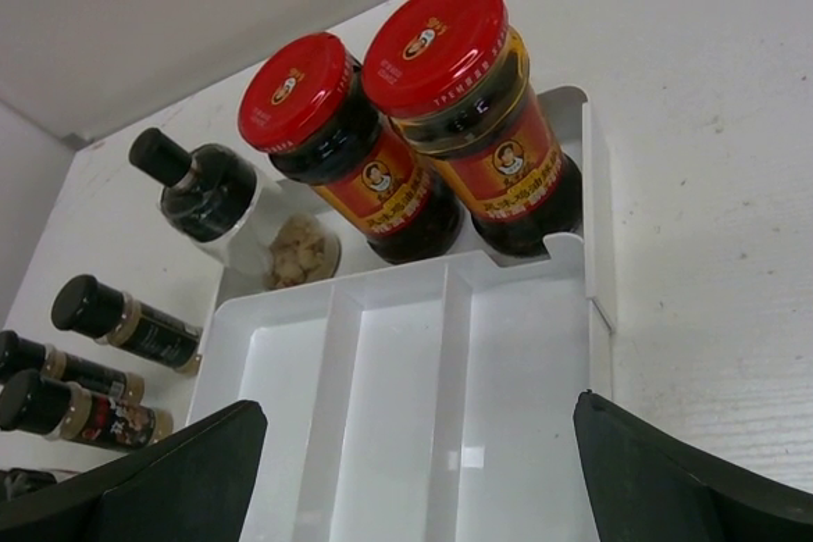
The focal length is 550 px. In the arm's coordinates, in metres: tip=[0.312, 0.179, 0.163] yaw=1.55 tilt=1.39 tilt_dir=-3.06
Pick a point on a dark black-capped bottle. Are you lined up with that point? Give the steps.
Dark black-capped bottle: pixel (42, 406)
Spot straight below the gripper: (571, 499)
Gap right in the image ≈ -0.306 m
Gap up in the image ≈ 0.073 m
Image right, in the arm's axes = (cos(yaw), sin(yaw)) = (cos(1.55), sin(1.55)) = (0.021, 1.000)
Image up, in the arm's axes = (-sin(yaw), cos(yaw)) = (-1.000, 0.021)
Move = gap right · image right + gap up · image up = -0.306 · (0.021, 1.000) + 0.073 · (-1.000, 0.021) = (-0.079, -0.304) m
Target = tip + move = (0.312, 0.179) + (-0.079, -0.304) = (0.233, -0.125) m
Distance to move = √((-0.079)² + (-0.304)²) = 0.314 m
Lined up (within 0.02 m)? 0.314 ≥ 0.02, so no
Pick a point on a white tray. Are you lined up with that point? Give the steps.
White tray: pixel (431, 457)
Spot straight below the gripper: (571, 499)
Gap right in the image ≈ -0.058 m
Gap up in the image ≈ 0.021 m
Image right, in the arm's axes = (cos(yaw), sin(yaw)) = (cos(1.55), sin(1.55)) = (0.021, 1.000)
Image up, in the arm's axes = (-sin(yaw), cos(yaw)) = (-1.000, 0.021)
Move = gap right · image right + gap up · image up = -0.058 · (0.021, 1.000) + 0.021 · (-1.000, 0.021) = (-0.022, -0.058) m
Target = tip + move = (0.312, 0.179) + (-0.022, -0.058) = (0.290, 0.121) m
Distance to move = √((-0.022)² + (-0.058)²) = 0.062 m
Lined up (within 0.02 m)? 0.062 ≥ 0.02, so no
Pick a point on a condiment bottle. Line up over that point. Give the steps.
Condiment bottle: pixel (92, 309)
Spot straight below the gripper: (571, 499)
Gap right in the image ≈ -0.272 m
Gap up in the image ≈ 0.132 m
Image right, in the arm's axes = (cos(yaw), sin(yaw)) = (cos(1.55), sin(1.55)) = (0.021, 1.000)
Image up, in the arm's axes = (-sin(yaw), cos(yaw)) = (-1.000, 0.021)
Move = gap right · image right + gap up · image up = -0.272 · (0.021, 1.000) + 0.132 · (-1.000, 0.021) = (-0.138, -0.269) m
Target = tip + move = (0.312, 0.179) + (-0.138, -0.269) = (0.174, -0.090) m
Distance to move = √((-0.138)² + (-0.269)²) = 0.302 m
Lined up already (within 0.02 m)? 0.302 ≥ 0.02, so no
